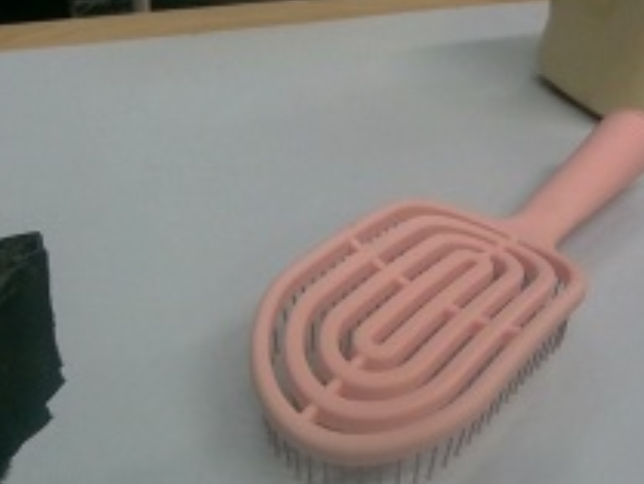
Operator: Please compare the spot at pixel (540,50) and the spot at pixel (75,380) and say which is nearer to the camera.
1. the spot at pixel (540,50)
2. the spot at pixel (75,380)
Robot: 2.
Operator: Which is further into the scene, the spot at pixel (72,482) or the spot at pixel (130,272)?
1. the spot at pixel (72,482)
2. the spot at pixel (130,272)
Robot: 2.
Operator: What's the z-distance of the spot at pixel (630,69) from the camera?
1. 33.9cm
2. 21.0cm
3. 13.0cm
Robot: 1.
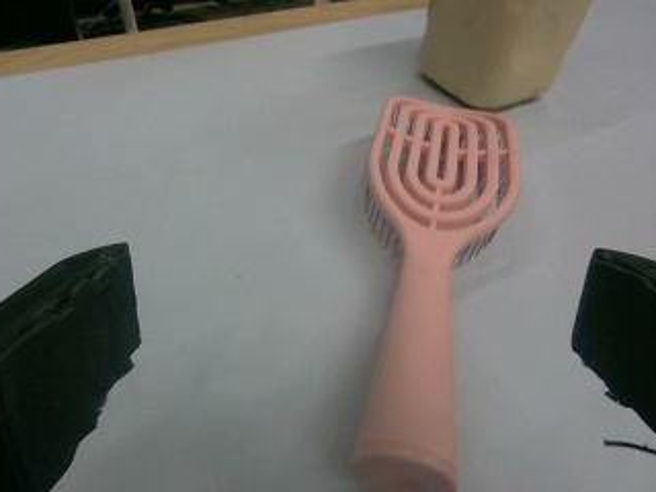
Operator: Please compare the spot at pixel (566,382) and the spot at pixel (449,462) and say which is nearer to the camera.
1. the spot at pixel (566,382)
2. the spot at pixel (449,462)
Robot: 2.
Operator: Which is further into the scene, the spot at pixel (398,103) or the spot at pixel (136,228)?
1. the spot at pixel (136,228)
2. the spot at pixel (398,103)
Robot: 2.
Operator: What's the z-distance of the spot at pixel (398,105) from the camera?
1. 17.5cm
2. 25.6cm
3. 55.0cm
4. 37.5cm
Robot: 2.
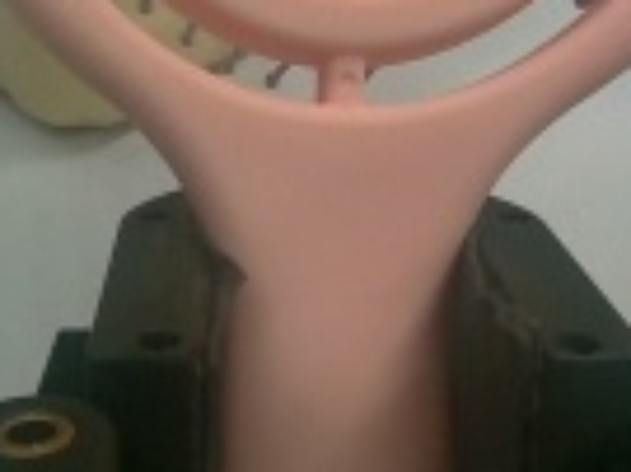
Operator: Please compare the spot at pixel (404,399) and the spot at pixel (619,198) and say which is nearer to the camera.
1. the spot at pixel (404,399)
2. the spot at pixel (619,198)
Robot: 1.
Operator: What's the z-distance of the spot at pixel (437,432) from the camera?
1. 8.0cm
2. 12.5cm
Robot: 1.
